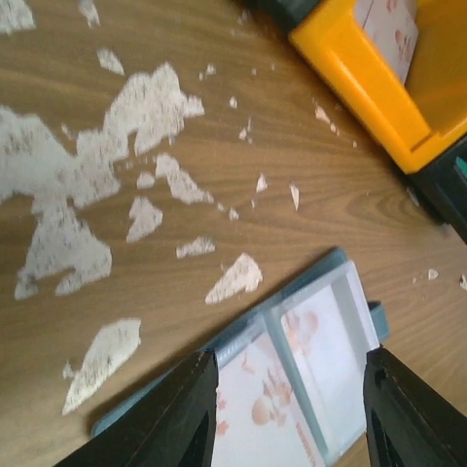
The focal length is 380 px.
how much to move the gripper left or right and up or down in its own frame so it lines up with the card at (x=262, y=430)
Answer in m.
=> left 0.012 metres, then down 0.083 metres
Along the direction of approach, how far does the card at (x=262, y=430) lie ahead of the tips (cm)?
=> about 4.8 centimetres
